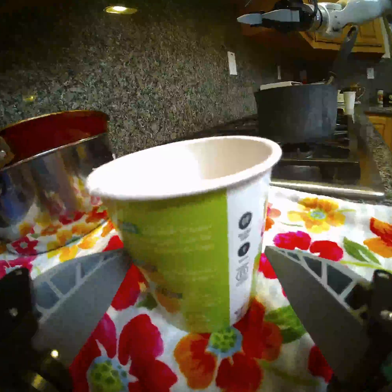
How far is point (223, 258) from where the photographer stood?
0.070 meters

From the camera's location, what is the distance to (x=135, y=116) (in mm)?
550

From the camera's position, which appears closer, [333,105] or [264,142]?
[264,142]

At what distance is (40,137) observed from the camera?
155mm

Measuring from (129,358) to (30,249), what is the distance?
18.0 centimetres

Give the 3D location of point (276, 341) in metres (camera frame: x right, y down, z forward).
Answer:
(0.041, 0.075, 0.087)

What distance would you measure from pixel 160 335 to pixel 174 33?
81.5 cm

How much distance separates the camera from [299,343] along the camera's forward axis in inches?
3.26

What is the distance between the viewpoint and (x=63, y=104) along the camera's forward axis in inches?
15.65

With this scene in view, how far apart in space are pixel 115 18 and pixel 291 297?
694 millimetres

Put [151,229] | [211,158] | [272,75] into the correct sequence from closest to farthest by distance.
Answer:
[151,229], [211,158], [272,75]

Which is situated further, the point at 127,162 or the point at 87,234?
the point at 87,234

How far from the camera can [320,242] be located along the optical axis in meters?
0.144

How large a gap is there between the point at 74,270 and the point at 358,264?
0.168 m

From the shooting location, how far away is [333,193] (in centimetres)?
20.8

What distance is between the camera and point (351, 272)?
0.065 m

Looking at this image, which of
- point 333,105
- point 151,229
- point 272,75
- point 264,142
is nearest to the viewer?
point 151,229

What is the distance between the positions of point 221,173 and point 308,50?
5.923 ft

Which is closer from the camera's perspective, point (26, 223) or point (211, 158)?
point (211, 158)

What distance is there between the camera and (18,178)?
154mm

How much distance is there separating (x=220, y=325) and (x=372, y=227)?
0.153 metres

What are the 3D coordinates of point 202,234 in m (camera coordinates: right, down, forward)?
(0.002, 0.012, 0.061)

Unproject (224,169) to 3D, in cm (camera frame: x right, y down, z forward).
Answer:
(1.7, -1.6, 11.3)
